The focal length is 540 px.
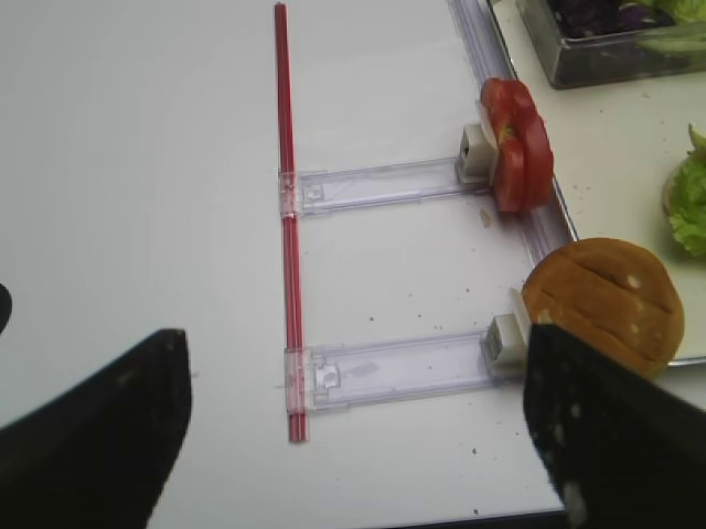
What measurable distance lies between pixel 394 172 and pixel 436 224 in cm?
5.5

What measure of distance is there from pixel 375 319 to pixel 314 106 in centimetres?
19.6

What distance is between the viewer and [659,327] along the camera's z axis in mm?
266

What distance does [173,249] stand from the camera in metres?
0.386

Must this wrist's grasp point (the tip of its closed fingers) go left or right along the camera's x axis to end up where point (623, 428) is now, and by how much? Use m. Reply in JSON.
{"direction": "right", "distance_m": 0.039}

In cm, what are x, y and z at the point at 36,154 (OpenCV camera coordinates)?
(-25.8, -6.8, 44.4)

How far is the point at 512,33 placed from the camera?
1.554 ft

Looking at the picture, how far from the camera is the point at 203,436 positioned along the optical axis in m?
0.318

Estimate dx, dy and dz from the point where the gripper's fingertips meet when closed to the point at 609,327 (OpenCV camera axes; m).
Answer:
(0.131, 0.018, 0.160)

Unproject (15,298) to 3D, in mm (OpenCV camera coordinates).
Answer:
(-233, 41, 376)

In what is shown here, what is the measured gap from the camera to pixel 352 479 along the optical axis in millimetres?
300

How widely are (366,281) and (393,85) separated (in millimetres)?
184

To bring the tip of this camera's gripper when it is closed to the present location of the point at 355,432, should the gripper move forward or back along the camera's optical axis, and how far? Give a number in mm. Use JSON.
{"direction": "forward", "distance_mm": 192}

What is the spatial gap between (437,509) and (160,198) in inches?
11.24

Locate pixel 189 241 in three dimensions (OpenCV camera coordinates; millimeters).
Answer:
(-118, 3, 388)

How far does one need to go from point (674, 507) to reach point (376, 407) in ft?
0.857

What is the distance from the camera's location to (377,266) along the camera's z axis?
1.206 feet

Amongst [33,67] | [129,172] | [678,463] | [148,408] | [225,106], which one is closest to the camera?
[678,463]

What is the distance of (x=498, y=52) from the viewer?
0.463 meters

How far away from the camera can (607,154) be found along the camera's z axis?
0.399 metres

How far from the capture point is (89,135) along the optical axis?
450mm

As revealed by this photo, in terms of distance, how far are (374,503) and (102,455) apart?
24.3 cm

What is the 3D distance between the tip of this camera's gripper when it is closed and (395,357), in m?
0.219

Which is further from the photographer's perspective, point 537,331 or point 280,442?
point 280,442

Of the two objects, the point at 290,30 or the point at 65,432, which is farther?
the point at 290,30

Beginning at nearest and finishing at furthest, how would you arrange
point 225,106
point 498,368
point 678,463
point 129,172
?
point 678,463 < point 498,368 < point 129,172 < point 225,106

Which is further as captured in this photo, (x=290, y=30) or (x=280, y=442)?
(x=290, y=30)
